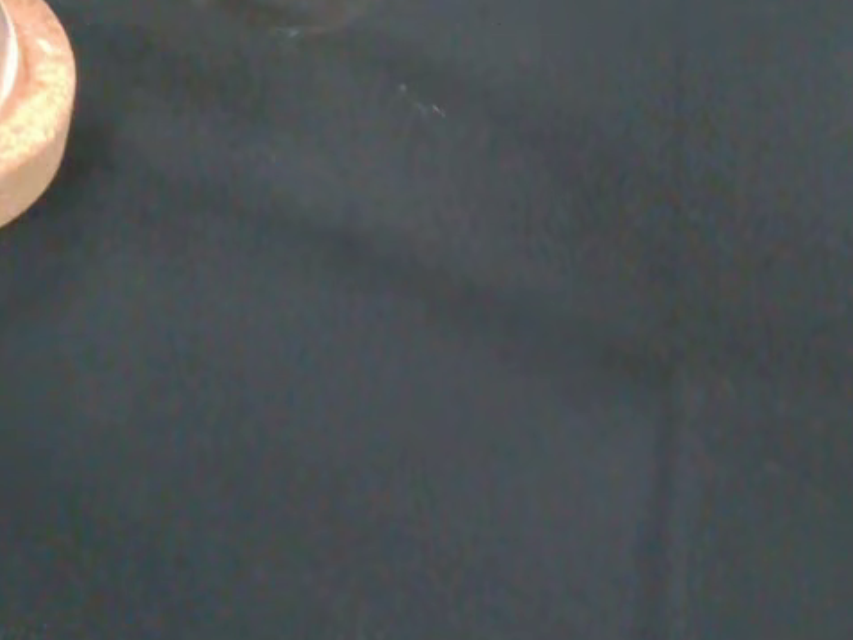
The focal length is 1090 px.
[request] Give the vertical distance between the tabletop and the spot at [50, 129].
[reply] 2.8 centimeters.
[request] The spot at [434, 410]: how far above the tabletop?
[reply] 0.0 centimeters.
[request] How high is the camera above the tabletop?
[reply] 29.3 centimeters.
